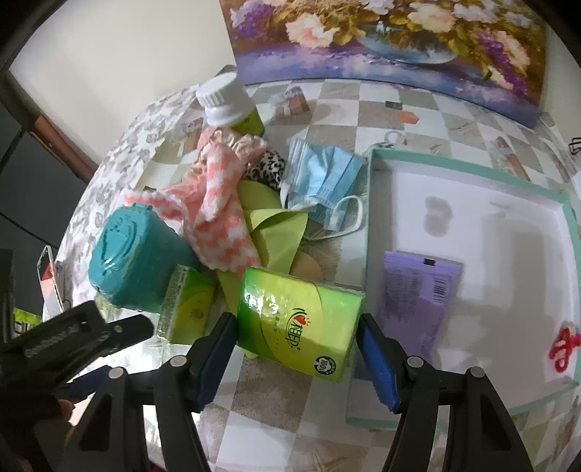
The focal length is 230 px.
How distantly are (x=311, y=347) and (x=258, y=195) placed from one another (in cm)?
14.1

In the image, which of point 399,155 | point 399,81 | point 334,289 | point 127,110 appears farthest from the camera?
point 127,110

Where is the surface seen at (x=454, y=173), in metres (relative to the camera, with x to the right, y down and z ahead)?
(0.167, -0.069, 0.185)

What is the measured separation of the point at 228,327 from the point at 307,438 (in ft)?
0.422

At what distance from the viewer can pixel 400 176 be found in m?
0.209

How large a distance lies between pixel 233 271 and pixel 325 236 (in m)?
0.086

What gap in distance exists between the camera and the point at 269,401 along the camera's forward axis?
14.9 centimetres

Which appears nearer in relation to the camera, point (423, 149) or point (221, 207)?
point (221, 207)

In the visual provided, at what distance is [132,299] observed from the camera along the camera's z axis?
0.438 feet

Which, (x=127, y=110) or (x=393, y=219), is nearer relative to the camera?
(x=393, y=219)

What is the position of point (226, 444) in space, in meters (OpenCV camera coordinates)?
(-0.058, 0.181, 0.132)

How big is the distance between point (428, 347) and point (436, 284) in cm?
4.5

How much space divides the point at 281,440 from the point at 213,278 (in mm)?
158

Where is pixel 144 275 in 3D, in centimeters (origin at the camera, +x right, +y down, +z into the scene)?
(-10.8, 2.7, 14.2)

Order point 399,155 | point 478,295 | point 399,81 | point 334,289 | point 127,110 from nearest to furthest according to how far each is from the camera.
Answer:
point 334,289
point 478,295
point 399,155
point 399,81
point 127,110

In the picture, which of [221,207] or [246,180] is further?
[246,180]

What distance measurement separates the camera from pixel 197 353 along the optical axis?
7.4 cm

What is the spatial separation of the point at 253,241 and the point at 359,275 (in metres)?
0.094

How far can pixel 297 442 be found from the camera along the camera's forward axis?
126 mm

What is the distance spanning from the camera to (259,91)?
13.91 inches

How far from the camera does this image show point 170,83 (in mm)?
470

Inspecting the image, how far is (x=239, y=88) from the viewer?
0.657 ft

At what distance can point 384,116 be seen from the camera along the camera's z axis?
0.843 feet
